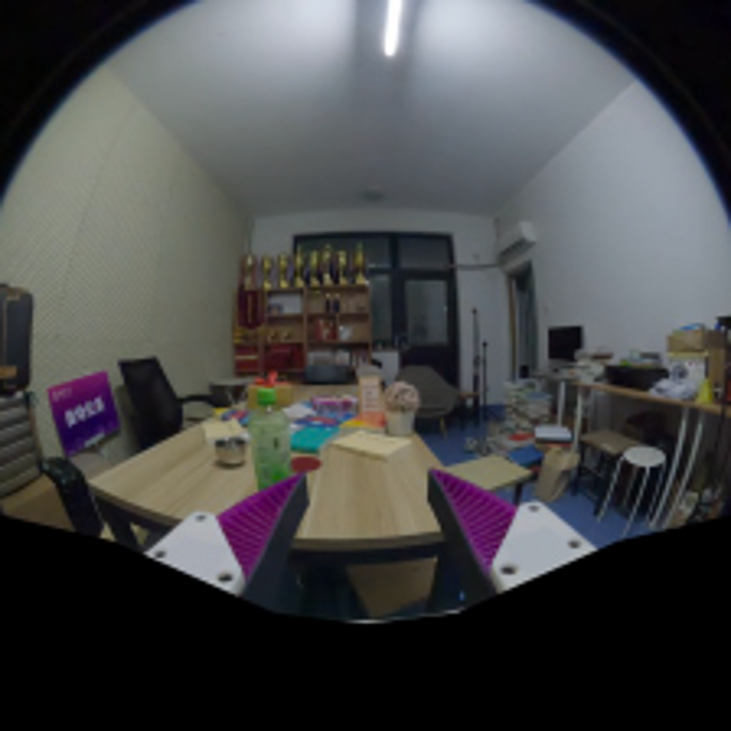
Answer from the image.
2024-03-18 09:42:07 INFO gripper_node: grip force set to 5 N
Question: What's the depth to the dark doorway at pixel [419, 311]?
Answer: 3.86 metres

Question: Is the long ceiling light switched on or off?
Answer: The ceiling light is switched on.

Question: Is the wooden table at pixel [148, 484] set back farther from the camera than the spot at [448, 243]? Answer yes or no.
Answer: no

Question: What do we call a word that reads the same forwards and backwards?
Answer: A word that reads the same in both directions is called a palindrome.

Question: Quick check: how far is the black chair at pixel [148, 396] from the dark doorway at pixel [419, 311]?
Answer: 3.37 metres

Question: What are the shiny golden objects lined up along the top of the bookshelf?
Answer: Trophies

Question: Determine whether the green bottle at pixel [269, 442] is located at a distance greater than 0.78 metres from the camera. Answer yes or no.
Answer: no

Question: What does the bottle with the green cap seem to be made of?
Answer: It seems to be made of clear plastic.

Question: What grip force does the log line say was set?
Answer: 5 N

